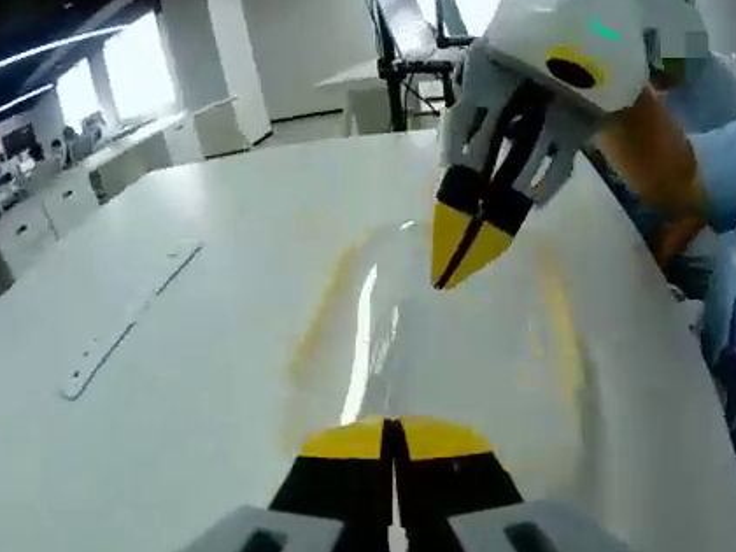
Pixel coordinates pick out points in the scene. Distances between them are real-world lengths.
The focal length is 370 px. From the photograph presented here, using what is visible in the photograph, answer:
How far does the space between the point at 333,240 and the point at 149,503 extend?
387mm

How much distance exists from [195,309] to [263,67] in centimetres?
544.5

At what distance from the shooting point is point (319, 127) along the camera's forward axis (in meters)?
4.632

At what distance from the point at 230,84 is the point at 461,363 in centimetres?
455.2

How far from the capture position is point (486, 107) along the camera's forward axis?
0.187 meters

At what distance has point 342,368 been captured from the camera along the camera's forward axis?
290 millimetres

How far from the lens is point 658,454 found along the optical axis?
0.154m

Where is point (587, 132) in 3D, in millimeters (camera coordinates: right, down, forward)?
(129, -82, 177)

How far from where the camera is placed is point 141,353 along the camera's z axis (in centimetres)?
34.4

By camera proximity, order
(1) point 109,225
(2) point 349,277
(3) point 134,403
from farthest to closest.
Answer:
(1) point 109,225 > (2) point 349,277 > (3) point 134,403

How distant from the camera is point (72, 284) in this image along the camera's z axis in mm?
553

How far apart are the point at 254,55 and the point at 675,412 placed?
19.299 ft

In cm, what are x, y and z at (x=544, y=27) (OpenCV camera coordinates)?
(7.9, -11.1, 12.5)

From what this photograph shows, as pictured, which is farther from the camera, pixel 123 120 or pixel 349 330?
pixel 123 120

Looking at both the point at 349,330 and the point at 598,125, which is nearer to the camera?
the point at 598,125

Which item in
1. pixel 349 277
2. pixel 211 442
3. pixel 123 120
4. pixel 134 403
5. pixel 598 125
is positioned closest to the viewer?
pixel 598 125

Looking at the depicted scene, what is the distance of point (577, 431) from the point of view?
7.58 inches

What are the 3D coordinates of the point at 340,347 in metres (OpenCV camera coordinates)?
(-0.023, 0.061, 0.312)

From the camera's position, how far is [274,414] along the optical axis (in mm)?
259

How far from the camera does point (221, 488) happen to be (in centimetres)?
20.5

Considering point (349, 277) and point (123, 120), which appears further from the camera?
point (123, 120)

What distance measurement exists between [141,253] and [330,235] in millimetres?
393

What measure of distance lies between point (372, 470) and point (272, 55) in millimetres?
5685
